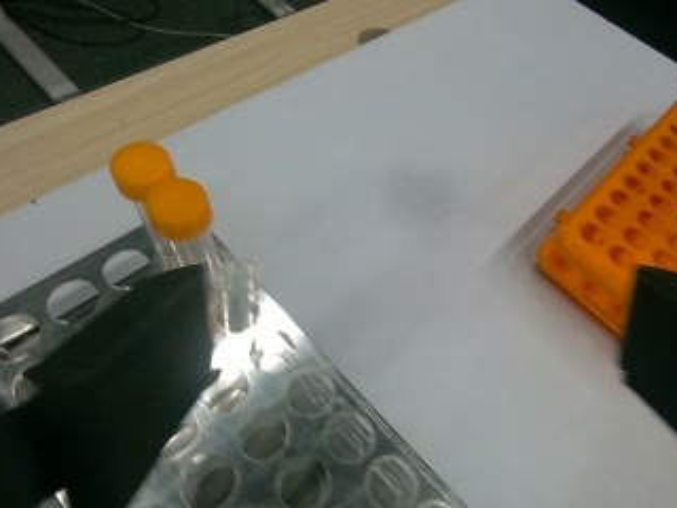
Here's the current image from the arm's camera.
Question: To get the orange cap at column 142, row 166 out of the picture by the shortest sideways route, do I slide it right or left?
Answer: left

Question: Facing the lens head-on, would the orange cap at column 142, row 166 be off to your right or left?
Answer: right

